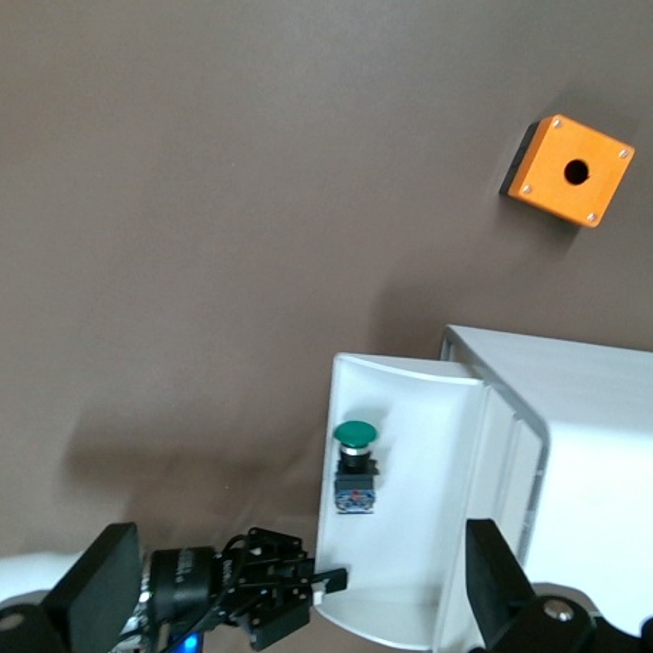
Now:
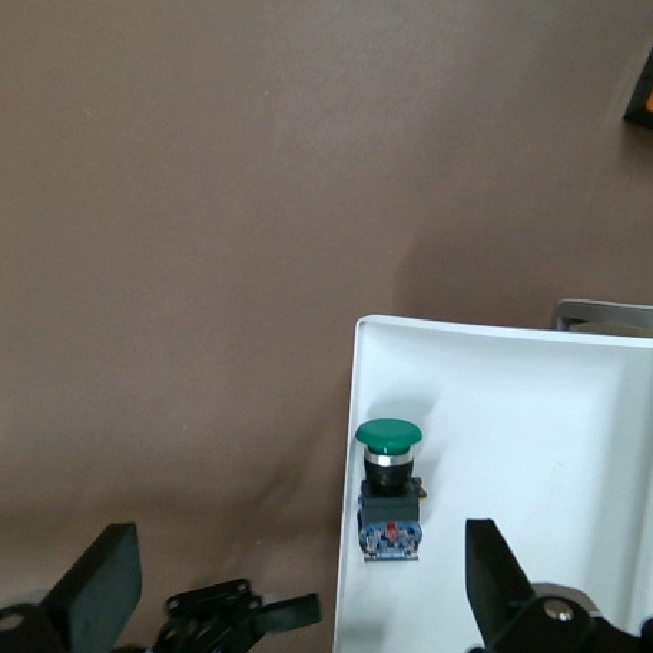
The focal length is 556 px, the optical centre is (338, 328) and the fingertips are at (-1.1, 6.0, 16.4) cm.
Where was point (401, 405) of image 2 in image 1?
[366, 412]
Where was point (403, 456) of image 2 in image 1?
[364, 448]
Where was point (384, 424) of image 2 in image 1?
[353, 426]
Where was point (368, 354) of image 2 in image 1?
[344, 378]
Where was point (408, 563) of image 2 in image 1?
[366, 515]
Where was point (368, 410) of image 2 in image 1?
[343, 414]
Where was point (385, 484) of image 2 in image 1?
[352, 466]
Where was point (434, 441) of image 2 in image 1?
[383, 435]
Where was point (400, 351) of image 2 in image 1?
[366, 377]
